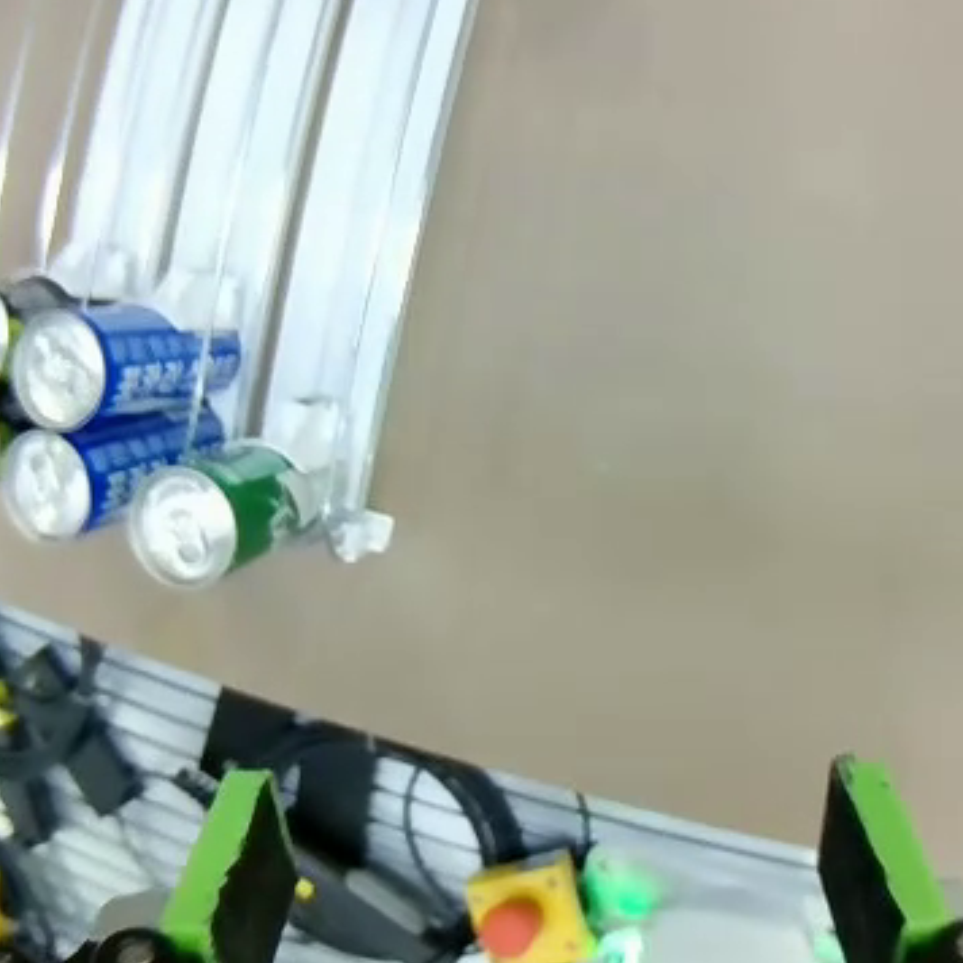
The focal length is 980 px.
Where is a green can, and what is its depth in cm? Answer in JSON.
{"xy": [212, 509], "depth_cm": 37.6}
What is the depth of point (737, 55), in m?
0.45
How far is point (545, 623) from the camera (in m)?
0.52
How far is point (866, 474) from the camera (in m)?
0.48
